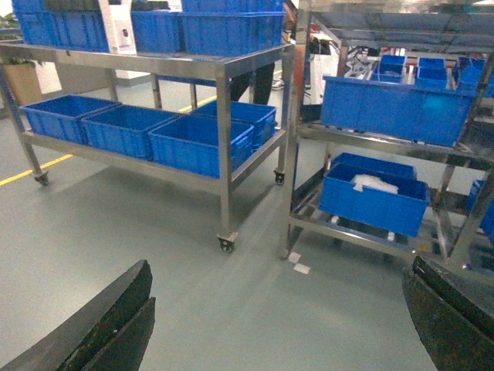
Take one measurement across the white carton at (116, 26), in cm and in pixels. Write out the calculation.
True size: about 12.0 cm
Endpoints: (104, 28), (132, 25)
Apparent size = sqrt((132 - 104)^2 + (28 - 25)^2) = 28 px
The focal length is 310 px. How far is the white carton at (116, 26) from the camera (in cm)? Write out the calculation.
Depth = focal length * true size / apparent size = 310 * 12.0 / 28 = 132.9 cm
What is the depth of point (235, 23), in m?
1.318
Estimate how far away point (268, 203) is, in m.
1.957
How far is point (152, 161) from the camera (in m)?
1.604
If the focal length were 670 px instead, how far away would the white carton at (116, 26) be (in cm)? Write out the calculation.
Depth = focal length * true size / apparent size = 670 * 12.0 / 28 = 287.1 cm
